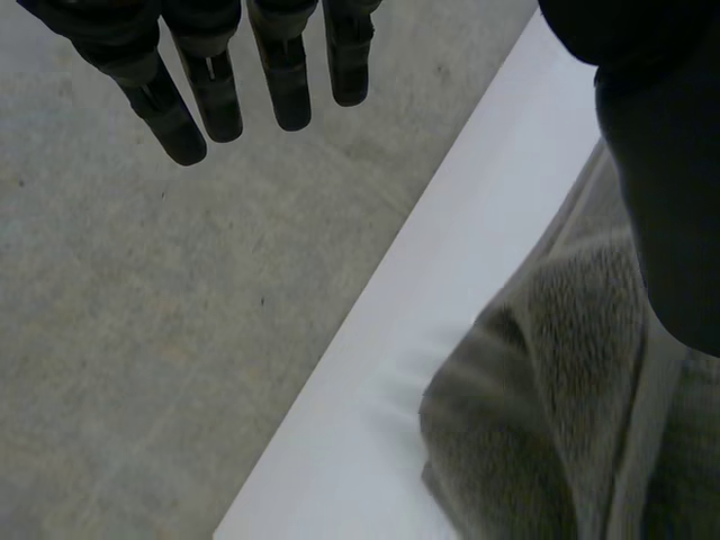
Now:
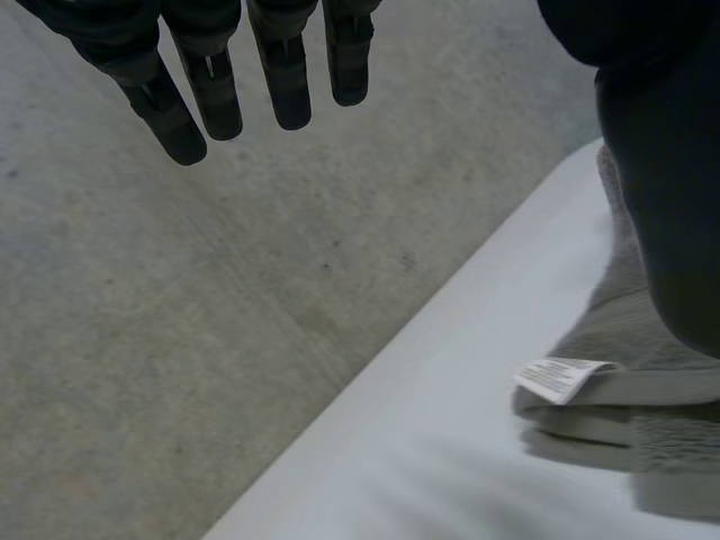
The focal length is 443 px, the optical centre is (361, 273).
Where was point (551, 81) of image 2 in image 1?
out of view
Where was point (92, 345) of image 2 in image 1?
[144, 210]
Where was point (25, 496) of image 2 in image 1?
[129, 367]
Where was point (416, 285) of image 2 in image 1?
[457, 97]
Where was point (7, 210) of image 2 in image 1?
out of view
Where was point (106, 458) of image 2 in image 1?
[194, 320]
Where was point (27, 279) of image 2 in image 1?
[51, 150]
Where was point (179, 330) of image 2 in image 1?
[228, 180]
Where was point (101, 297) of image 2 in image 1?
[136, 158]
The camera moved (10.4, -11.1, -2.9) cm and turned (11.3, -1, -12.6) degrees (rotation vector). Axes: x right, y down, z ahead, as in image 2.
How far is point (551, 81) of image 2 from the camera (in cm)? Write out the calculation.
Same point in image 1: out of view, so can't triangulate
Depth: about 91.4 cm
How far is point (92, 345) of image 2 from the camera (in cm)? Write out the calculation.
Same point in image 1: (144, 210)
Lens distortion: small
Without the rotation = (144, 210) rotated by (-11.3, 1, 12.6) degrees = (166, 254)
Disparity in y = 254 - 345 = -91 px
Pixels from centre = 254 - 273 = -19 px
Depth = (focal length * move down - pixels from centre * move ahead) / disparity = (443 * (-11.1) - (-19) * (-2.9)) / (-91) = (-4917.3 - 55.1) / (-91) = -4972.4 / (-91) = 54.6 cm
